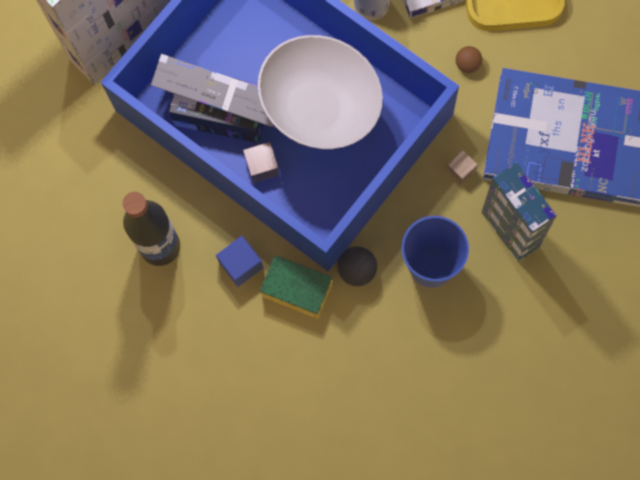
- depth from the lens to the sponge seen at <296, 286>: 1.91 m
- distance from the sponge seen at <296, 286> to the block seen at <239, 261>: 0.09 m
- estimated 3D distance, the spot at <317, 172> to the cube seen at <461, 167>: 0.21 m
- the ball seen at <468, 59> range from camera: 1.98 m
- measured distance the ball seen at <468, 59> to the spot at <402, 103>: 0.12 m
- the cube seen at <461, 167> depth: 1.95 m
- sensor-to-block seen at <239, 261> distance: 1.91 m
